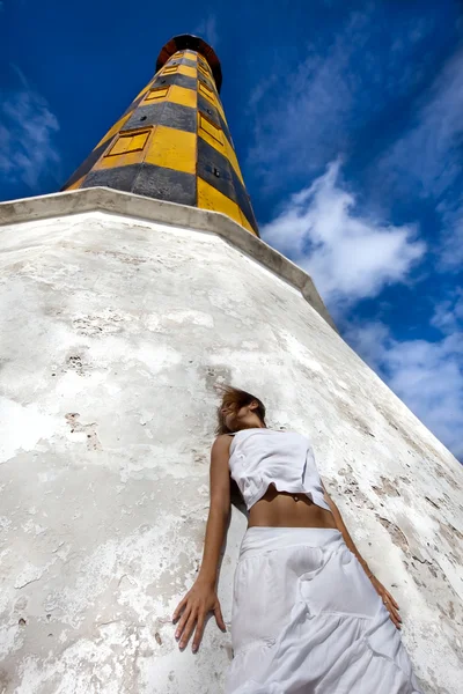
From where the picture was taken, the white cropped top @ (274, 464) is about 177 centimeters away.
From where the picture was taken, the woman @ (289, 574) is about 140 centimeters away.
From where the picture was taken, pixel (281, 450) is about 184 centimeters away.
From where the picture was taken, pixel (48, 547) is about 150 centimeters away.
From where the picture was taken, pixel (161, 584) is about 148 centimeters away.
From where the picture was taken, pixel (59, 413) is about 193 centimeters away.
